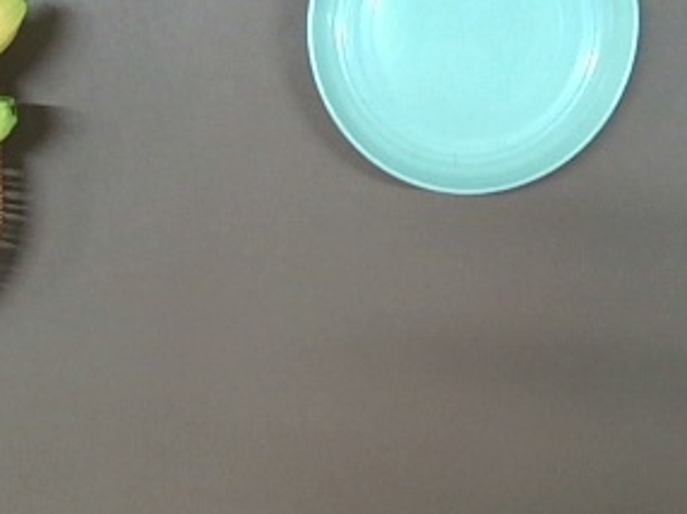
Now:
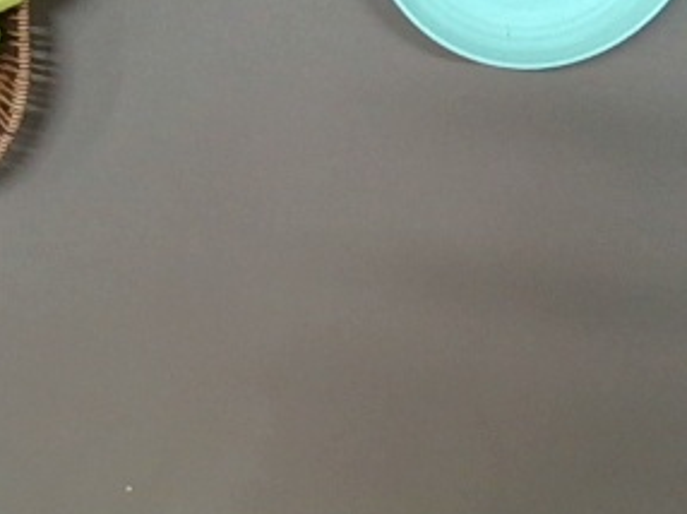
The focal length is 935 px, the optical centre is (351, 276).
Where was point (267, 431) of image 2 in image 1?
out of view
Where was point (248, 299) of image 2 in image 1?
[218, 422]
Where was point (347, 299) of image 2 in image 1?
[314, 418]
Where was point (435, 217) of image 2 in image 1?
[396, 336]
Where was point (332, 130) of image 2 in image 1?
[293, 257]
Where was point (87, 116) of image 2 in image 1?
[58, 251]
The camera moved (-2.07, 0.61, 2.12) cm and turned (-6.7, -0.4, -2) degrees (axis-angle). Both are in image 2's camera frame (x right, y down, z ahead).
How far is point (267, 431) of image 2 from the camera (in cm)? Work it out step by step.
Same point in image 1: out of view, so can't triangulate
Depth ≈ 66.9 cm
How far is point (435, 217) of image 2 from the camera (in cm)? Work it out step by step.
Same point in image 1: (396, 336)
Lens distortion: small
Without the rotation = (396, 336) rotated by (6.7, 0.4, 2) degrees = (402, 228)
Disparity in x = 402 - 435 = -33 px
Pixels from centre = 402 - 351 = 51 px
Depth = (focal length * move right - pixels from centre * move ahead) / disparity = (935 * (-2.07) - 51 * 2.12) / (-33) = (-1935.45 - 108.12) / (-33) = -2043.57 / (-33) = 61.9 cm
